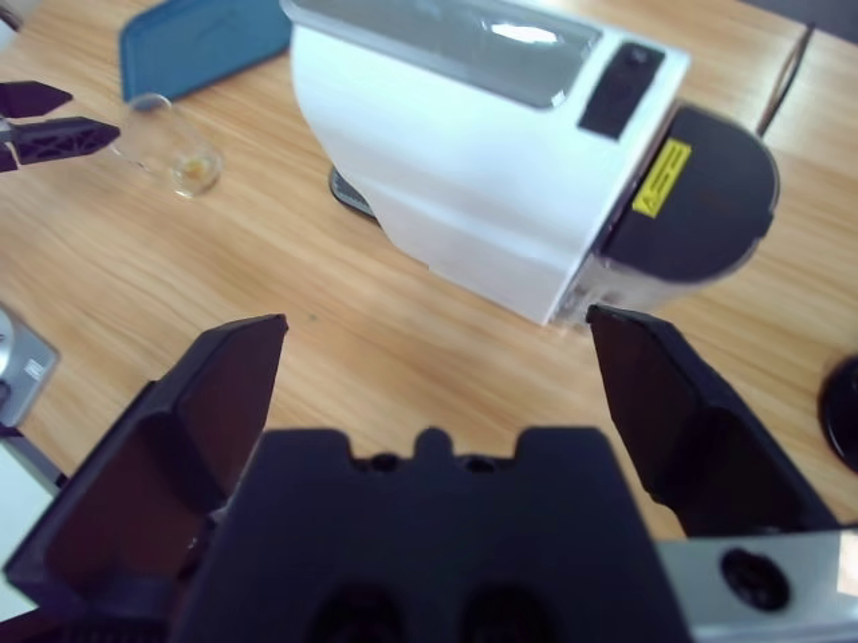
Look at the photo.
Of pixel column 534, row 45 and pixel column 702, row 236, pixel column 534, row 45 is higher.
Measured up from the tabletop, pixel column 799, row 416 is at 0.0 centimetres.
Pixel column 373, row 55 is 21.3 centimetres above the tabletop.
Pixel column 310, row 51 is 20.8 centimetres above the tabletop.
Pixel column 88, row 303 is 0.0 centimetres above the tabletop.
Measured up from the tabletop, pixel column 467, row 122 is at 20.5 centimetres.
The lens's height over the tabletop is 37.2 centimetres.
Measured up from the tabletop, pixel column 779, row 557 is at 31.7 centimetres.
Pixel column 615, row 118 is 21.8 centimetres above the tabletop.
